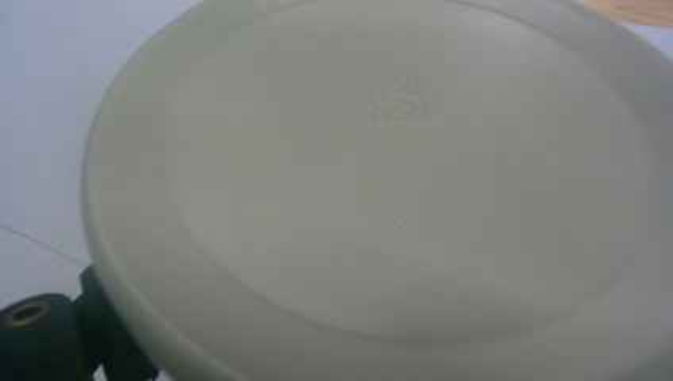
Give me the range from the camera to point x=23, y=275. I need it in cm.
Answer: I'd say 16 cm.
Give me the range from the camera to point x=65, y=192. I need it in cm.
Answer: I'd say 19 cm.
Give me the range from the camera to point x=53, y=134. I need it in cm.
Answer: I'd say 22 cm.
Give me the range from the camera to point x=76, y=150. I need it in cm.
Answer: I'd say 21 cm.
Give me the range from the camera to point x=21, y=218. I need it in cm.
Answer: I'd say 18 cm.
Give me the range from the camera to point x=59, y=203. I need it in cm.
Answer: I'd say 19 cm.
